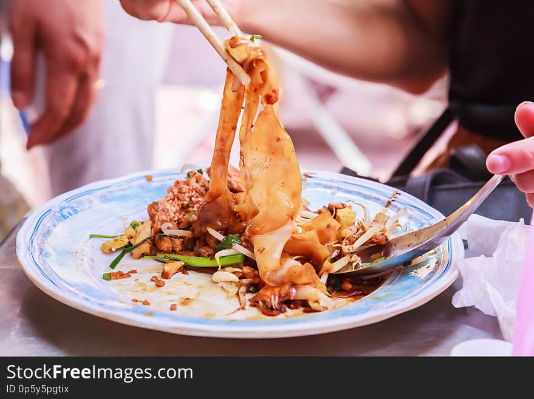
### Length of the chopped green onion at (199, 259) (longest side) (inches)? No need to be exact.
around 2 inches

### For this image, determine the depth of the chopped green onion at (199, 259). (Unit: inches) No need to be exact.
around 20 inches

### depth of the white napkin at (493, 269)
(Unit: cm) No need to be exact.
around 48 centimeters

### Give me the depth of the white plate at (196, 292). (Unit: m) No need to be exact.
around 0.48 meters

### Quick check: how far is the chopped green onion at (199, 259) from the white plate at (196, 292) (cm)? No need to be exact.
around 4 centimeters

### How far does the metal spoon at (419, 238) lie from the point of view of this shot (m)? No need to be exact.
around 0.49 meters

